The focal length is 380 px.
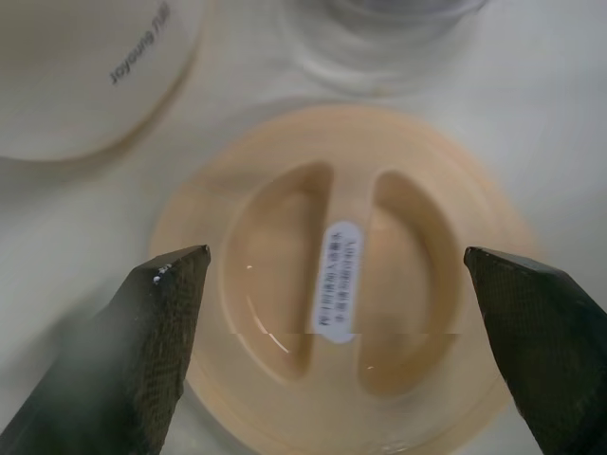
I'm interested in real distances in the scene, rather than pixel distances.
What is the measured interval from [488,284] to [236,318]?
0.073m

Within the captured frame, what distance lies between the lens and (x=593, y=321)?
60mm

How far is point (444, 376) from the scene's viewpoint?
102mm

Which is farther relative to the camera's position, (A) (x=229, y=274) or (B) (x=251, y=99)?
(B) (x=251, y=99)

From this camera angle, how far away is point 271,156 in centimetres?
13.2

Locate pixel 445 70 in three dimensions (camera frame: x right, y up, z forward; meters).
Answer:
(0.061, 0.067, 0.155)

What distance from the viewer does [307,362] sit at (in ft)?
0.357

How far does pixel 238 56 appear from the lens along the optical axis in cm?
16.6

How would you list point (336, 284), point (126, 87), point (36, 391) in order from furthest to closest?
point (126, 87) → point (336, 284) → point (36, 391)

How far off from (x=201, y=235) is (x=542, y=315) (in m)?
0.099

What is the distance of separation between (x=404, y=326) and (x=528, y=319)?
45 mm

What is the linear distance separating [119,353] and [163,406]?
0.018 metres

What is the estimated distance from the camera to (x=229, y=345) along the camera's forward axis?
0.116m

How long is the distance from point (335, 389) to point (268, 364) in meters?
0.021

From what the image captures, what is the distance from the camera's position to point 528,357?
7.3cm

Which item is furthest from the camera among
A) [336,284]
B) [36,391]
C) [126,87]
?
[126,87]

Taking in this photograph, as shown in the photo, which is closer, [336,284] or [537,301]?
[537,301]

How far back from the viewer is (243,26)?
170mm

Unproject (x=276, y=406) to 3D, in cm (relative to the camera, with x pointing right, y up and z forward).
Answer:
(-0.6, -5.0, 10.6)

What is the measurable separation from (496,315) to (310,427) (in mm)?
57

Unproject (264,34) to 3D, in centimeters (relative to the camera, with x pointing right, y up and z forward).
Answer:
(-1.6, 8.8, 16.8)

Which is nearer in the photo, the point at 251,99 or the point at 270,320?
the point at 270,320

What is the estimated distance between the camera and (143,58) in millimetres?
150
